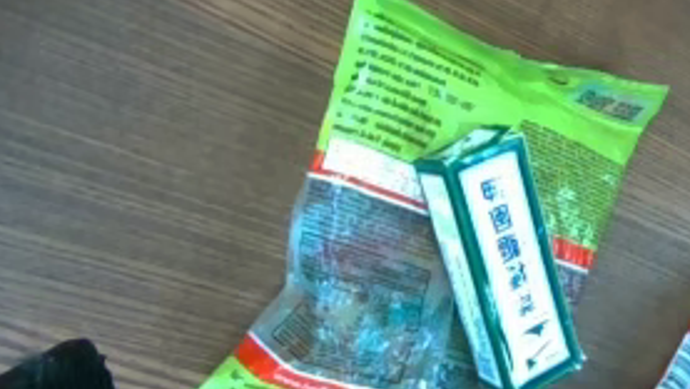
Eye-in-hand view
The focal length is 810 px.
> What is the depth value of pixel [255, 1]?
Roughly 30.8 cm
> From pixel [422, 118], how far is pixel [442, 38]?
Roughly 3.1 cm
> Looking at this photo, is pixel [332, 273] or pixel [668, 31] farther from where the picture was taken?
Pixel [668, 31]
